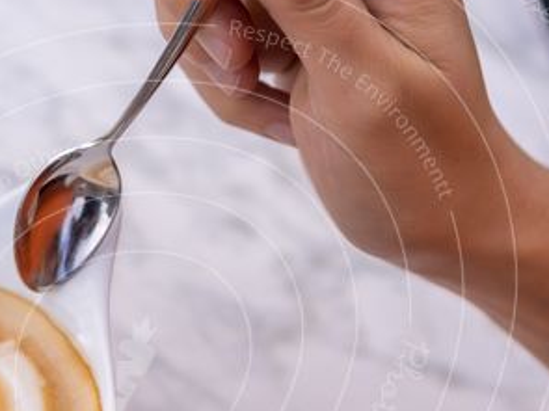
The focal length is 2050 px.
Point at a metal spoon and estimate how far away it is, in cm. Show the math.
Pixel: (84, 188)
Edges: (25, 285), (200, 2)
Span in the image = √((200 - 25)² + (285 - 2)²) = 333 px
Physical span ≈ 8.6 cm
Depth = focal length × physical span / span in the image = 2050 × 8.6 / 333 = 52.9 cm
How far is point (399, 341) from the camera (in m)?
0.583
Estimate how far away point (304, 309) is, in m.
0.582
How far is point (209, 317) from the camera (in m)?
0.578
